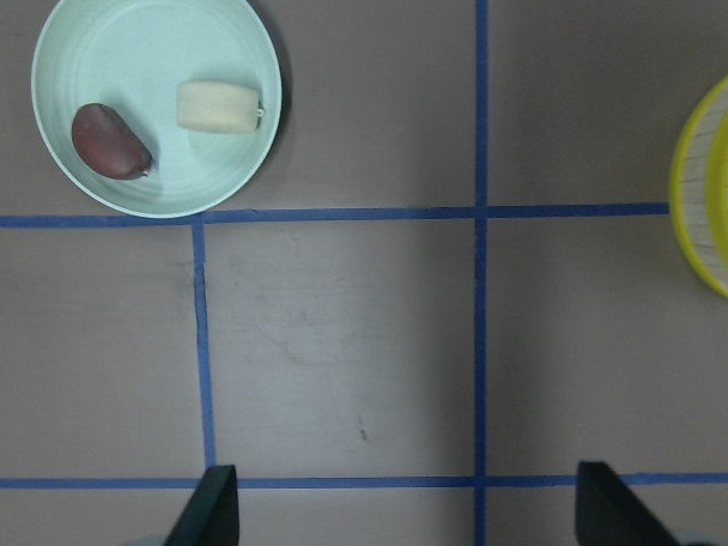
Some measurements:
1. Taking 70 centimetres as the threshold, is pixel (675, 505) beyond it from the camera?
No.
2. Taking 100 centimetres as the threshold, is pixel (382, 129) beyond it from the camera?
No.
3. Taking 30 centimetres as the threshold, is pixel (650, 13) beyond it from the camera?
Yes.
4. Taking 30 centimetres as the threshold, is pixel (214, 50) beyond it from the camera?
Yes.
